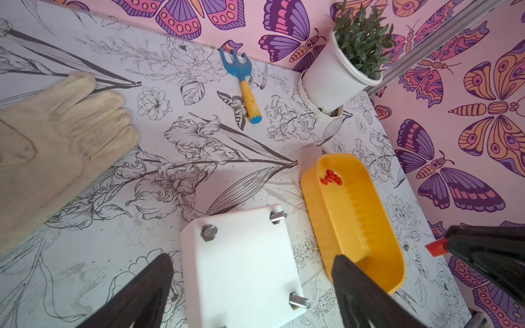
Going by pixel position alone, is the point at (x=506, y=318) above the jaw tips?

no

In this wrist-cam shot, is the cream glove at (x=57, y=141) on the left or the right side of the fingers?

left

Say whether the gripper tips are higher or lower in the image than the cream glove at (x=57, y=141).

lower

